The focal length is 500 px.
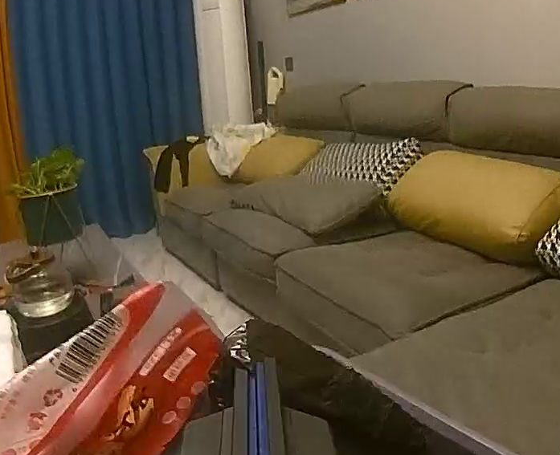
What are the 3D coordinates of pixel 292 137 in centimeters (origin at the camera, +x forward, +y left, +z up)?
(257.9, -6.5, 47.2)

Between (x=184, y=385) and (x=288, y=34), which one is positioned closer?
(x=184, y=385)

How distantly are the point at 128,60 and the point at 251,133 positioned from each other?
1.166m

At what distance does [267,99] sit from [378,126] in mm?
1332

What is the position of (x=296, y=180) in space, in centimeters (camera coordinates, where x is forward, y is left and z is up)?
(202.8, -6.6, 19.1)

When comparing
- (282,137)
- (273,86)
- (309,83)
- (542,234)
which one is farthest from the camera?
(273,86)

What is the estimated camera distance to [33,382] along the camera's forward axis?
6.00 inches

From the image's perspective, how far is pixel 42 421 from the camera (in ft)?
0.494

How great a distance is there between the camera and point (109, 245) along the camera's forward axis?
170.7 cm

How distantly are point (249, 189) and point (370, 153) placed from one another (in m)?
0.539

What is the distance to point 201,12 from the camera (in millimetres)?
3159

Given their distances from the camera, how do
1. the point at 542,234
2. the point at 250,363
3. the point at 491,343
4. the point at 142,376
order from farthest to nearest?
the point at 542,234, the point at 491,343, the point at 142,376, the point at 250,363

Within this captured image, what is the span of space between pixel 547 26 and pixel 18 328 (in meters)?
1.919

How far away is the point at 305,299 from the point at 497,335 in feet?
1.993

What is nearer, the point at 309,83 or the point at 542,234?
the point at 542,234

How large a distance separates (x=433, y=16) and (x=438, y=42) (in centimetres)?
12.7

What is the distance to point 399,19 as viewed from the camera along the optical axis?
7.252 feet

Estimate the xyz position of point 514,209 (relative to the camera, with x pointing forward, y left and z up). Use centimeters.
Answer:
(133.5, -68.4, 6.1)

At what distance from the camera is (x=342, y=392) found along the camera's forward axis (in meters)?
0.126

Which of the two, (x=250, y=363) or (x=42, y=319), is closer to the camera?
(x=250, y=363)

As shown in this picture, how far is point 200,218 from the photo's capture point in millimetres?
2166

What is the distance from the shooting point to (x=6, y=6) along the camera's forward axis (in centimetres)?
266.6

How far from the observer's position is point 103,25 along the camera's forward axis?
302.9 cm
